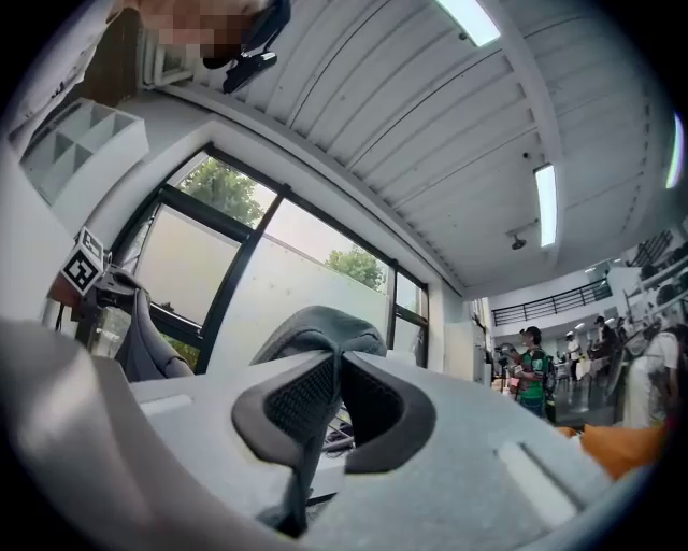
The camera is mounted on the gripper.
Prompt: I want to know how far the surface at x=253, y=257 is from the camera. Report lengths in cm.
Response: 121 centimetres.

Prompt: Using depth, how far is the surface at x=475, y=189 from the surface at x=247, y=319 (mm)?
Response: 2459 millimetres.

